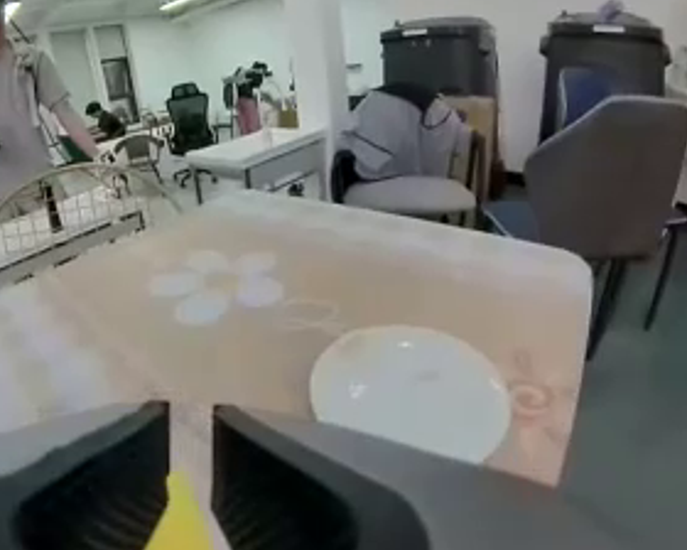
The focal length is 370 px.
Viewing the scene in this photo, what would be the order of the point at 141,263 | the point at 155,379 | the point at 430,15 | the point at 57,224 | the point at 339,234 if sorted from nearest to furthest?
the point at 155,379
the point at 141,263
the point at 339,234
the point at 57,224
the point at 430,15

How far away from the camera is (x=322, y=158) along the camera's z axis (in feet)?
7.036

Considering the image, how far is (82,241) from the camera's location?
41.31 inches

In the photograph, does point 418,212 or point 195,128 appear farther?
point 195,128

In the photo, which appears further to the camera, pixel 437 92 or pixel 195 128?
pixel 195 128

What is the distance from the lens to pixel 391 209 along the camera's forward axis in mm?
1233

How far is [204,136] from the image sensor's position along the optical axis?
3.723 meters

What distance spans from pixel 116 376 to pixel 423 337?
0.283 m

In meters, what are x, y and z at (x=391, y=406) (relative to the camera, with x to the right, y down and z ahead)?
(0.040, 0.101, 0.298)

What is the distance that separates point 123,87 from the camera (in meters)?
3.900

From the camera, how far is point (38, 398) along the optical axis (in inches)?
9.85

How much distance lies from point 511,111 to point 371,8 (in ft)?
11.027

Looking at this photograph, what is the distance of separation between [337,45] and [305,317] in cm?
198.5

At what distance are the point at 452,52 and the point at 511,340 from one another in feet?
5.817

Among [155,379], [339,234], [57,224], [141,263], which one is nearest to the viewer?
[155,379]

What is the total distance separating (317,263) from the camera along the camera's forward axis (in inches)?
19.19

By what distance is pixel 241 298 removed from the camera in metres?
0.417

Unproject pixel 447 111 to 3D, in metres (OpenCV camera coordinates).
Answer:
(0.414, -0.583, 1.364)

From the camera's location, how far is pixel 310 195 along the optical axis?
2319 millimetres

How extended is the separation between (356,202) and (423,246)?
0.780 meters

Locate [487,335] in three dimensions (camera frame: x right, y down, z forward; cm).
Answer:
(13.8, 5.7, 37.4)

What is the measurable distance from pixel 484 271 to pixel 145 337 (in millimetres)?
395

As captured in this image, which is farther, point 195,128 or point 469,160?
point 195,128
